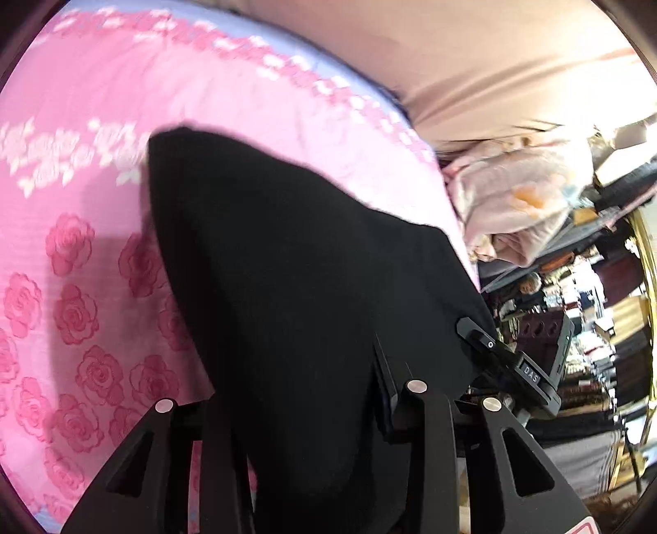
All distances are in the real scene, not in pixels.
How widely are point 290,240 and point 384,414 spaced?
0.093m

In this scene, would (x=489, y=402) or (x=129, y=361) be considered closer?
(x=489, y=402)

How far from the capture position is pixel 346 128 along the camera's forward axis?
36.5 cm

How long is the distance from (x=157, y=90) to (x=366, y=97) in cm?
46.4

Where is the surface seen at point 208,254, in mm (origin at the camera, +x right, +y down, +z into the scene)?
(-55, -10, 106)

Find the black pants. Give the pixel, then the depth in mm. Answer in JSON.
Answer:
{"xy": [288, 267], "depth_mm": 122}

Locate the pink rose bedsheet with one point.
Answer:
(82, 123)

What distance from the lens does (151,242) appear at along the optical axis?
0.441ft

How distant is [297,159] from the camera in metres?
0.258

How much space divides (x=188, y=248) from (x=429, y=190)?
578 millimetres

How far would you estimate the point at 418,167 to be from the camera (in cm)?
56.2

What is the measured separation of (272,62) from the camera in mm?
292

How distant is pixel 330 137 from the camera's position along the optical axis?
32.2 centimetres

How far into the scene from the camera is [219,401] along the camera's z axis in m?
0.079

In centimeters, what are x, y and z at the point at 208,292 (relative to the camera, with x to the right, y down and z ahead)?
(-5.2, 0.7, 9.9)

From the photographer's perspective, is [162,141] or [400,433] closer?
[400,433]

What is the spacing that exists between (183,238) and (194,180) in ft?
0.122

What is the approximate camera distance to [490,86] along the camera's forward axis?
0.404 meters

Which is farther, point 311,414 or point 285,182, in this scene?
point 285,182
